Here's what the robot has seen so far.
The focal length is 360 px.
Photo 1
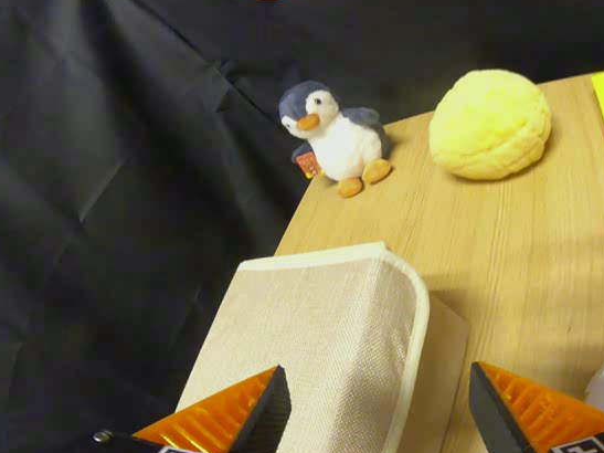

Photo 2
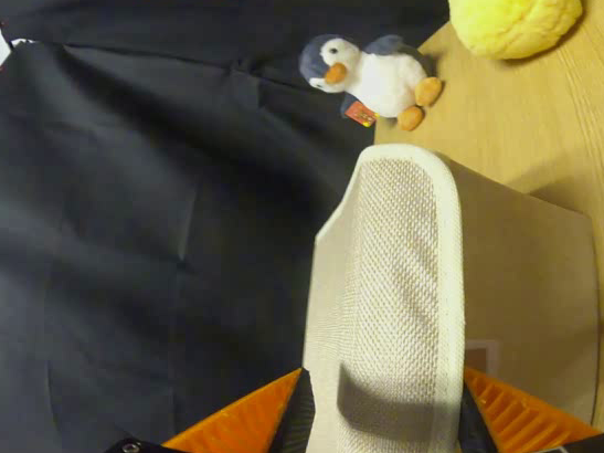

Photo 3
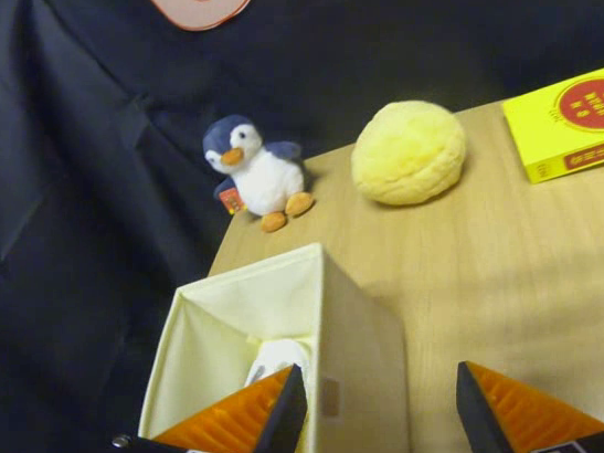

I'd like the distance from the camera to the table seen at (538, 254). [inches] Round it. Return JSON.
{"result_in": 13}
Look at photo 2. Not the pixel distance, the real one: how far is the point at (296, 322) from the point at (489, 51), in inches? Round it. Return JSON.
{"result_in": 33}
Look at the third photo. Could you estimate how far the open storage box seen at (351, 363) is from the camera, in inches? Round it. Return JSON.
{"result_in": 9}
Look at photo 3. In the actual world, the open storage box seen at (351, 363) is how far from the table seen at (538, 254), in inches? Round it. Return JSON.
{"result_in": 9}
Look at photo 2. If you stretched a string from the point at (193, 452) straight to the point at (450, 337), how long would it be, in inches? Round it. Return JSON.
{"result_in": 4}
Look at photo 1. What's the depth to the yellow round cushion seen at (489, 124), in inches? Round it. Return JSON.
{"result_in": 15}
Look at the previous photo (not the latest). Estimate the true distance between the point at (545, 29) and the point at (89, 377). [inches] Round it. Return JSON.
{"result_in": 45}
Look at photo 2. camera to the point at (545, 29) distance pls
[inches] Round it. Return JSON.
{"result_in": 10}
